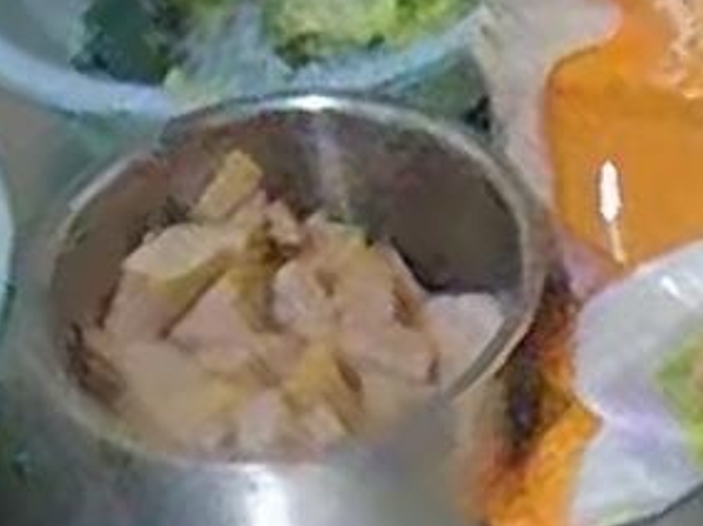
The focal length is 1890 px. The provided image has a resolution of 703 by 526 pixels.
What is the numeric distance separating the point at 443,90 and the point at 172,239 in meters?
0.09

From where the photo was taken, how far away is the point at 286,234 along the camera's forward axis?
1.809 ft

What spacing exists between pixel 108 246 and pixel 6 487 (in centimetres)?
7.3

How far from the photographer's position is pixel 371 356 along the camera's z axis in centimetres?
53.9

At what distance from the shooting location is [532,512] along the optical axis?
536mm

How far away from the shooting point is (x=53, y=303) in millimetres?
528

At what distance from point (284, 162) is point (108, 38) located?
16.4 cm

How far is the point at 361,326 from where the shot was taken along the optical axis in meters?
0.54

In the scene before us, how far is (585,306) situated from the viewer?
507 mm

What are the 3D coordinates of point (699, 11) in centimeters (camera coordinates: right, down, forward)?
(8.4, -6.1, 45.5)

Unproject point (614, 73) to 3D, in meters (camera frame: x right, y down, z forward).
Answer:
(0.065, -0.047, 0.468)

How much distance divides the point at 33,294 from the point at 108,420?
0.04 m

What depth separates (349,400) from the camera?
0.53m

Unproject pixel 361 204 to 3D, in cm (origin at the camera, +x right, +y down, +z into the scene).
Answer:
(0.3, -1.7, 56.0)

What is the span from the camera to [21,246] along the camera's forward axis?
54.2 centimetres

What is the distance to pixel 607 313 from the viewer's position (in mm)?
507
